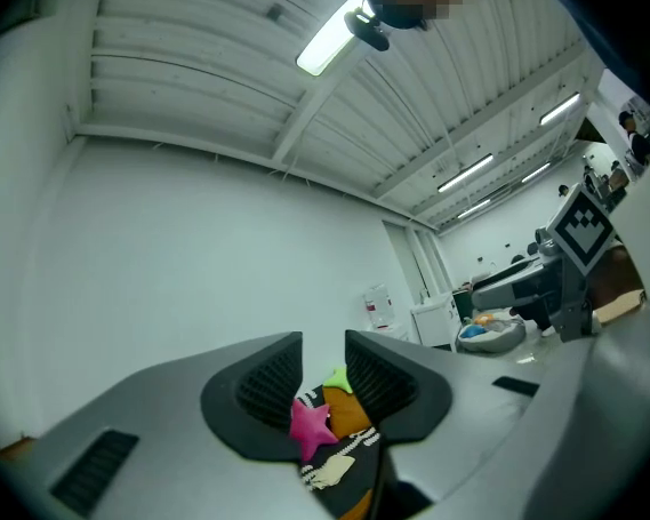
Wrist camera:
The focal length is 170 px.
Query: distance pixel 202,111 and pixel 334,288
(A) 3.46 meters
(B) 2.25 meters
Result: (B) 2.25 meters
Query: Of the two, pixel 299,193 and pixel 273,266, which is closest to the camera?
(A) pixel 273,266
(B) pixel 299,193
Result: (A) pixel 273,266
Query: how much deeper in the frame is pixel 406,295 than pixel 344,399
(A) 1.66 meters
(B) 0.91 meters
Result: (A) 1.66 meters
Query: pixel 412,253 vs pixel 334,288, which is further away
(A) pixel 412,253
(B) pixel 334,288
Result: (A) pixel 412,253
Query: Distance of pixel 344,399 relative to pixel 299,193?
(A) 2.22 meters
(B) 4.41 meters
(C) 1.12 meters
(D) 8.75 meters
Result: (A) 2.22 meters
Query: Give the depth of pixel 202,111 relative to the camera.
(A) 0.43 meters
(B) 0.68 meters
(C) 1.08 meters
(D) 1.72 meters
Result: (C) 1.08 meters
